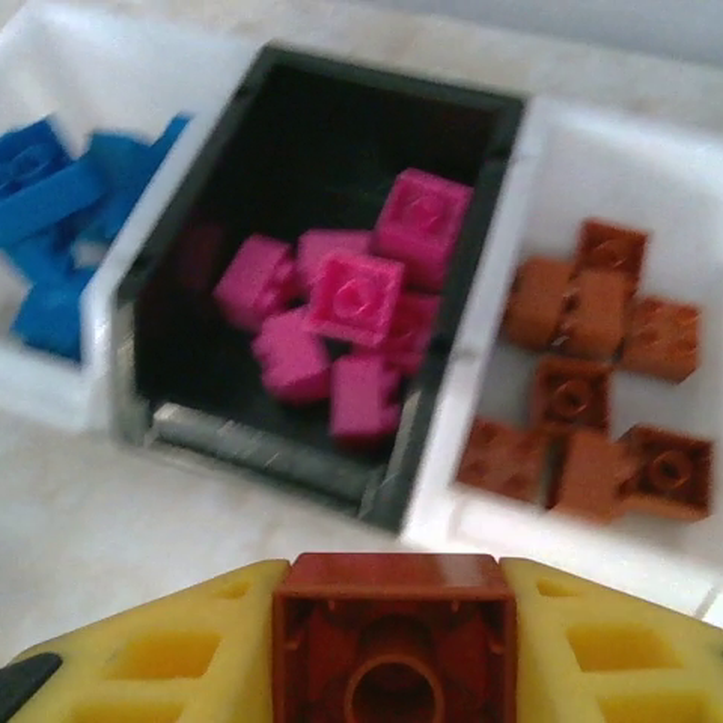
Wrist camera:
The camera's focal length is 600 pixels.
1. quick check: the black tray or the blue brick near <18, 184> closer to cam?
The closer one is the blue brick.
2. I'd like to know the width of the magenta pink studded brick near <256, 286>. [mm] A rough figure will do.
Looks like 30 mm.
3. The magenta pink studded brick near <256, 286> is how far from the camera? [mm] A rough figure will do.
The depth is 261 mm.
